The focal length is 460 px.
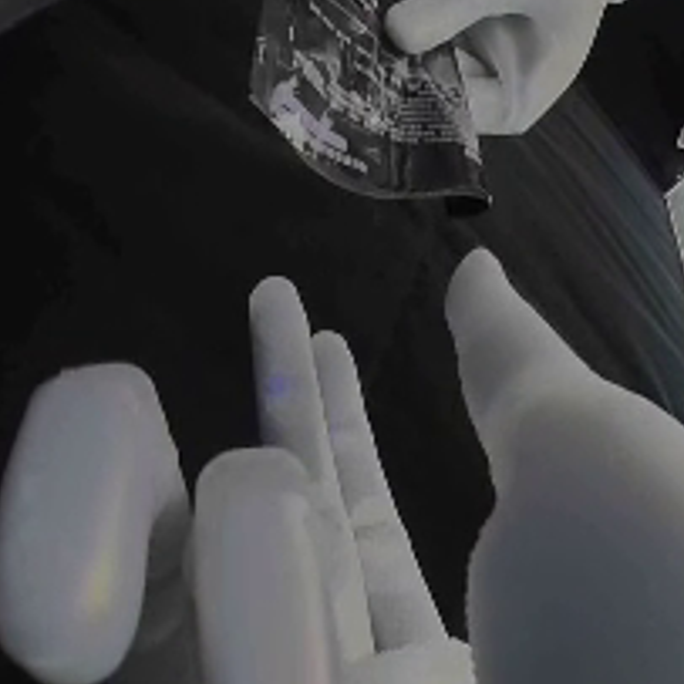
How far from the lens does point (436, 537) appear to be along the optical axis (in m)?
0.571

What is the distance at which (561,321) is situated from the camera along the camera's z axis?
1.016 m

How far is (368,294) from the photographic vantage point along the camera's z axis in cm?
71.4

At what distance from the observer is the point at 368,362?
2.139 ft
